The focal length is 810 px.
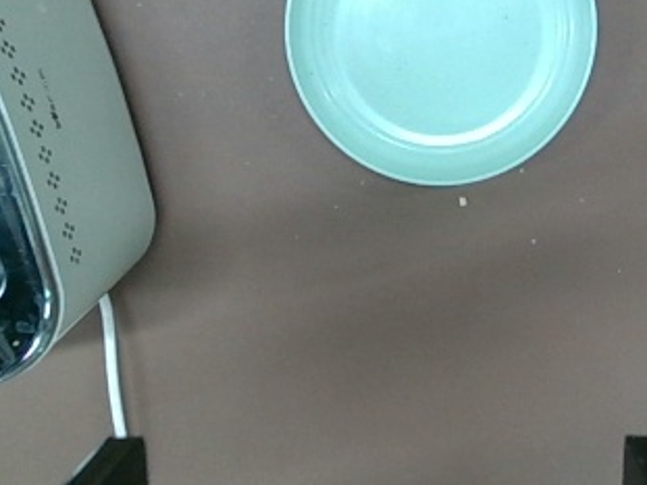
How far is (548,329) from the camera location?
0.573 meters

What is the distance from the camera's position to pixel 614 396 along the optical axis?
583 mm

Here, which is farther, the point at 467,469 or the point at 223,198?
the point at 467,469

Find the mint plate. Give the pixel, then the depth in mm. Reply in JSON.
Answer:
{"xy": [442, 28], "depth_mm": 512}

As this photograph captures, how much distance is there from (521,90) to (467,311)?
16.2cm

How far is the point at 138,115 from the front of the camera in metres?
0.553

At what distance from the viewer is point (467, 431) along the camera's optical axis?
1.973 feet

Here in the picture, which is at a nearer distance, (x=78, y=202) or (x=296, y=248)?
(x=78, y=202)

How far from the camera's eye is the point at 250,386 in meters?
0.604

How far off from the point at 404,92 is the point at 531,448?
0.281 meters

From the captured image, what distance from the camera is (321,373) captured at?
0.597 metres

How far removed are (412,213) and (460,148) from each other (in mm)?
58

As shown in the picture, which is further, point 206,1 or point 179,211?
point 179,211

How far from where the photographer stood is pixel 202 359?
1.973 feet

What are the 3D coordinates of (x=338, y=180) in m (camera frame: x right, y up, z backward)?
(0.011, 0.043, -0.554)

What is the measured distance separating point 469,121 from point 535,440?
0.802 feet

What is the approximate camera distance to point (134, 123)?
0.555 meters

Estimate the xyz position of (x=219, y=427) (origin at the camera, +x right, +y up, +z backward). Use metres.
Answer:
(-0.073, -0.132, -0.616)
